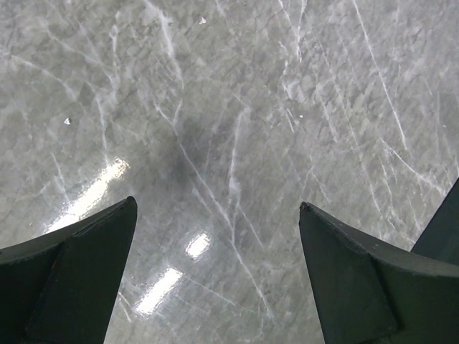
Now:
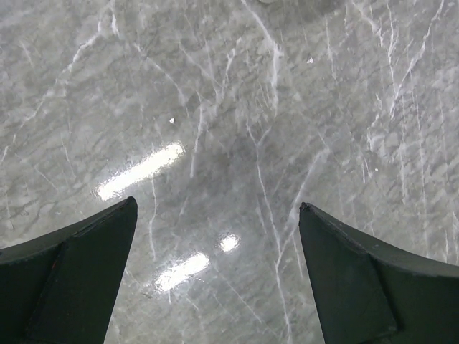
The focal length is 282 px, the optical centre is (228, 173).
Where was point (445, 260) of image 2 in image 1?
[387, 184]
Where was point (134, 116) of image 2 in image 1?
[18, 127]
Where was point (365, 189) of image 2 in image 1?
[296, 138]
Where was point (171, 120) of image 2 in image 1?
[66, 121]
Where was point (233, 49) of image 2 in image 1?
[114, 26]
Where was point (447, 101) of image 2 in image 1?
[345, 34]
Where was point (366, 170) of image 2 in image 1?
[292, 119]
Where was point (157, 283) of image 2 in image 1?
hidden
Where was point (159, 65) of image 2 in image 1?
[31, 61]
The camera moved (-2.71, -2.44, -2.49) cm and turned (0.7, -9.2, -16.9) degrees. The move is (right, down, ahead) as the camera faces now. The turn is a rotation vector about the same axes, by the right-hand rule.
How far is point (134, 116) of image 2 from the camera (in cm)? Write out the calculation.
In image 1: (18, 127)
Lens distortion: small
With the camera's turn undone = (18, 127) rotated by (-0.7, 9.2, 16.9) degrees = (100, 87)
Shift in x = 100 - 134 = -34 px
Pixels from centre = 100 - 228 = -128 px
Depth = (focal length * move right - pixels from centre * move ahead) / shift = (282 * (-2.71) - (-128) * (-2.49)) / (-34) = (-764.22 - 318.72) / (-34) = -1082.94 / (-34) = 31.9 cm
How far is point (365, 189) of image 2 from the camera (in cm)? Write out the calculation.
In image 1: (296, 138)
Lens distortion: small
With the camera's turn undone = (296, 138) rotated by (-0.7, 9.2, 16.9) degrees = (353, 169)
Shift in y = 169 - 189 = -20 px
Pixels from centre = 169 - 173 = -4 px
Depth = (focal length * move down - pixels from centre * move ahead) / shift = (282 * (-2.44) - (-4) * (-2.49)) / (-20) = (-688.08 - 9.96) / (-20) = -698.04 / (-20) = 34.9 cm
